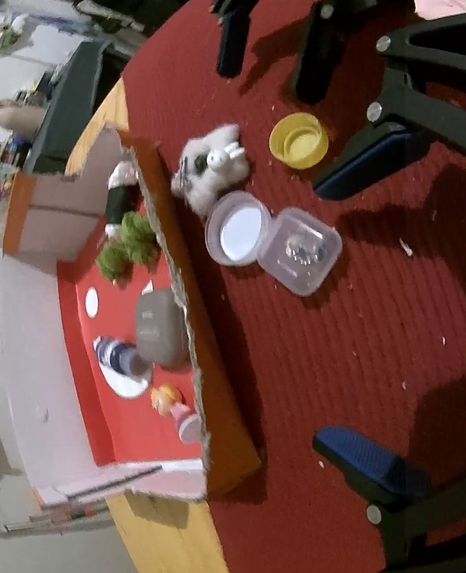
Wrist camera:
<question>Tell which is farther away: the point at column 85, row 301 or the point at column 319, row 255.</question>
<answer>the point at column 85, row 301</answer>
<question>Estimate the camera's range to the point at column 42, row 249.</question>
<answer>approx. 11.8 inches</answer>
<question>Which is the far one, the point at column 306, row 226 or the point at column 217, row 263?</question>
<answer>the point at column 217, row 263</answer>
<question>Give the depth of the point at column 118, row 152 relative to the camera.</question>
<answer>approx. 9.1 inches</answer>
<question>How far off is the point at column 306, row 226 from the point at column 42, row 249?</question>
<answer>approx. 12.9 inches</answer>
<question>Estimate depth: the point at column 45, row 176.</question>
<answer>approx. 8.4 inches</answer>
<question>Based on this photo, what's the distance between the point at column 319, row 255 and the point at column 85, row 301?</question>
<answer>approx. 11.3 inches</answer>
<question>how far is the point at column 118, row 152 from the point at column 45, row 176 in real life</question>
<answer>approx. 3.0 inches</answer>
